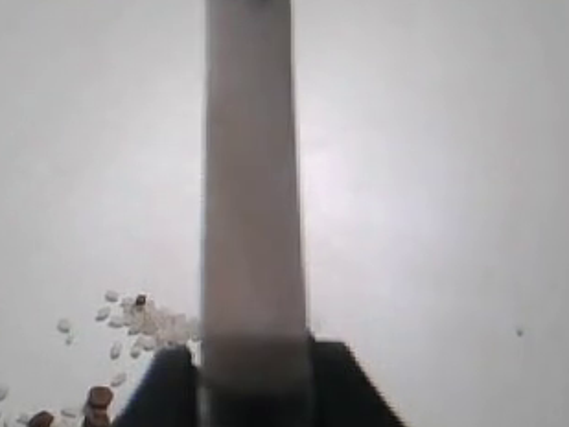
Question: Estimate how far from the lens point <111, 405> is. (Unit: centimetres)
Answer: 29.0

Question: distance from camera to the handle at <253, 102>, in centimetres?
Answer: 10.4

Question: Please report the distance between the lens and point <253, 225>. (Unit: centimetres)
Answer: 9.7

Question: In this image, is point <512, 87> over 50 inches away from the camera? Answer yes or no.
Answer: no

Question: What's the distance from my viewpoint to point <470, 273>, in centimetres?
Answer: 39.9

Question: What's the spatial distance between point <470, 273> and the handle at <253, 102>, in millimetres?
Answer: 309

